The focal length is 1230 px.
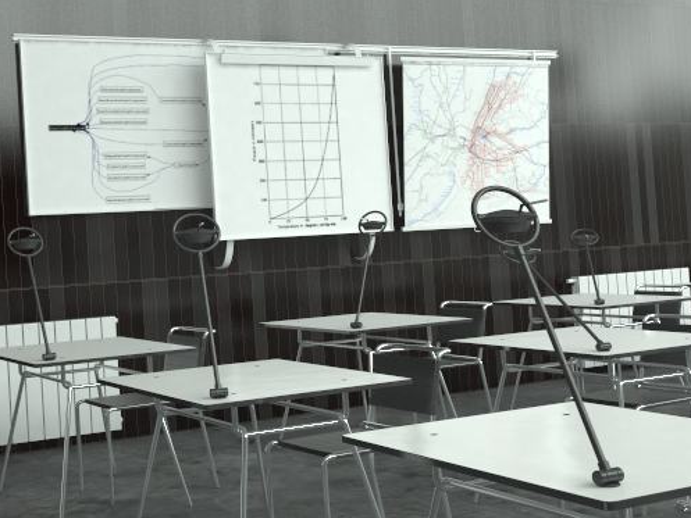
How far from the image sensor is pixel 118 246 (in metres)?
6.90

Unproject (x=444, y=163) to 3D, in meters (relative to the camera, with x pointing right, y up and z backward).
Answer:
(0.63, 0.62, -7.92)

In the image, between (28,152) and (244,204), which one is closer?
(28,152)

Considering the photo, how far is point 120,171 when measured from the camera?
22.5ft

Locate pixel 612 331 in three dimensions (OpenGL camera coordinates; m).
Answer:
(1.07, -0.29, -5.00)

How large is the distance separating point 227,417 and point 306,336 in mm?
693

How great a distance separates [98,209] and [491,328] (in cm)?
284

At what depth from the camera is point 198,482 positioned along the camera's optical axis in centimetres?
565

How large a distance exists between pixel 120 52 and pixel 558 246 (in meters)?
3.37

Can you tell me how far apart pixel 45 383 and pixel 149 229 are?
41.1 inches

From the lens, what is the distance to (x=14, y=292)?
6.59m

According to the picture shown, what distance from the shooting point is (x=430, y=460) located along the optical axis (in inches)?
99.9

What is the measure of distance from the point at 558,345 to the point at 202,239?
1690 millimetres

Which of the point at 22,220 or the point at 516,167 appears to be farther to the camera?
the point at 516,167

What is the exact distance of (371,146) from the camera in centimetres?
750

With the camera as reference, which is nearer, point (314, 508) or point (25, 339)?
point (314, 508)

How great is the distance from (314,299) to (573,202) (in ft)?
7.09

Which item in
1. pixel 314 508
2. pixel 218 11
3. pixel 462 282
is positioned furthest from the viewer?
pixel 462 282

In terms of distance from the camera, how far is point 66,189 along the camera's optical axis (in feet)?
22.0

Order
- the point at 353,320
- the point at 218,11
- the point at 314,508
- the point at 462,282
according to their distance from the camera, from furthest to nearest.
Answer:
the point at 462,282
the point at 218,11
the point at 353,320
the point at 314,508

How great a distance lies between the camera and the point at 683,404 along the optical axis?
23.6 feet

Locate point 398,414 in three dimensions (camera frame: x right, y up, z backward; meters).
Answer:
(0.31, -0.91, -7.34)

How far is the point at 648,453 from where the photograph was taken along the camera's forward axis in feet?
8.14
